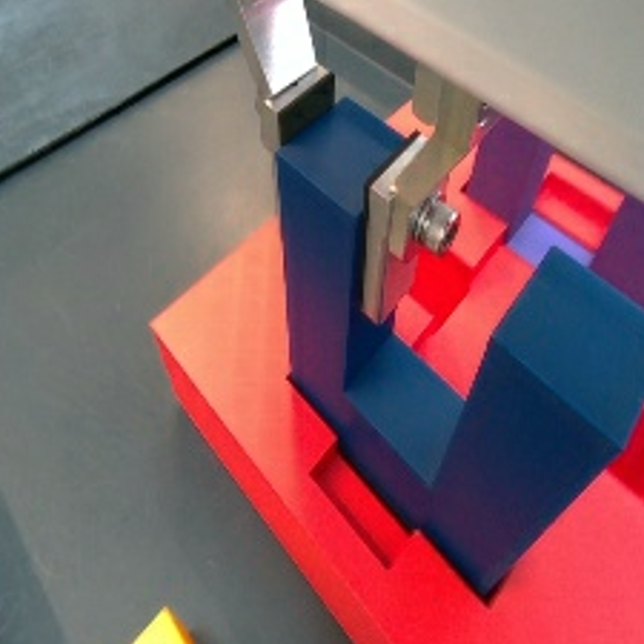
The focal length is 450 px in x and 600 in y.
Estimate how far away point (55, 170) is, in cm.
34.5
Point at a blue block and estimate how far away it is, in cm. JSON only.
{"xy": [565, 382], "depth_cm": 9.7}
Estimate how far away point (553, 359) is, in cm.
10.0
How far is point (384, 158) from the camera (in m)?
0.130
